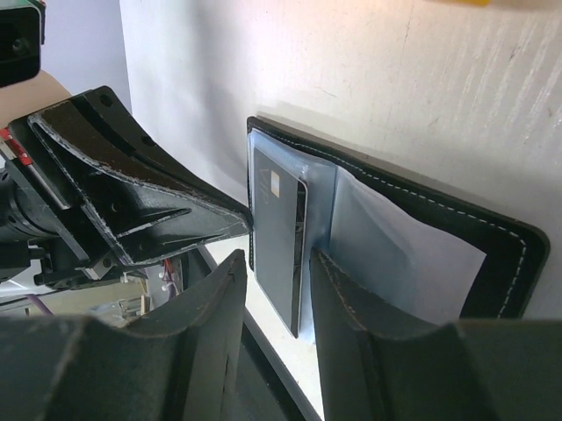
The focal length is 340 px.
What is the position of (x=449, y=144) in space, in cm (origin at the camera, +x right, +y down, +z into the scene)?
(4.9, -2.1, 10.0)

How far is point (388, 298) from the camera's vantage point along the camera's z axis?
127 millimetres

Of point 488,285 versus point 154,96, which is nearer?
point 488,285

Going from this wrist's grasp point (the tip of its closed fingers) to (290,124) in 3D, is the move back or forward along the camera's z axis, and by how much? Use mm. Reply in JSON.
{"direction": "forward", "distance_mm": 21}

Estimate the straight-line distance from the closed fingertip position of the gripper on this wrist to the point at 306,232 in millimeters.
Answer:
15

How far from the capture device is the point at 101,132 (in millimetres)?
191

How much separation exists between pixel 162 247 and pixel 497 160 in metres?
0.186

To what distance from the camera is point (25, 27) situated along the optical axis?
0.570 feet

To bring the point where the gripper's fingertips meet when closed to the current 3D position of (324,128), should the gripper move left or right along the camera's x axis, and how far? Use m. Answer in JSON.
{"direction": "right", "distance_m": 0.020}

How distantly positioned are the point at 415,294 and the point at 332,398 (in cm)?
4.6

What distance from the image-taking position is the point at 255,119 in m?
0.194

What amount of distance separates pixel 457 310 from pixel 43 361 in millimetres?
107

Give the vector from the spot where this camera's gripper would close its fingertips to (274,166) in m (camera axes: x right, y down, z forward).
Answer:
(-0.002, -0.041, 0.013)

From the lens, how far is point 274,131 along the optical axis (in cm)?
17.3

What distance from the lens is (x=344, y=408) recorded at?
7.8 centimetres

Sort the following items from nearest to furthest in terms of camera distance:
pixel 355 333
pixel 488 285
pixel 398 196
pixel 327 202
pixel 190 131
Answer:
pixel 355 333
pixel 488 285
pixel 398 196
pixel 327 202
pixel 190 131

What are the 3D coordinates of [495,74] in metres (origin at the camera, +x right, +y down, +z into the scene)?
(0.054, -0.036, 0.086)

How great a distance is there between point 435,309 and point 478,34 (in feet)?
0.268

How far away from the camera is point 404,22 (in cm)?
10.6

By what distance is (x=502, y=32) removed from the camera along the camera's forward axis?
3.27 inches

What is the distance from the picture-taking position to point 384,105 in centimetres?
11.8

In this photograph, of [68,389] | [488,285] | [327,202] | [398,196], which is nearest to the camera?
[68,389]

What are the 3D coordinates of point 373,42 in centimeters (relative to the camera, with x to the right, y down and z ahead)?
(3.2, -6.0, 11.7)

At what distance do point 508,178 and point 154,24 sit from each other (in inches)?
15.39

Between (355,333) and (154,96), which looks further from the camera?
(154,96)

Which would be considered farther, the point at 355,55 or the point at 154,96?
the point at 154,96

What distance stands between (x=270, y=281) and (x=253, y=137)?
0.262 ft
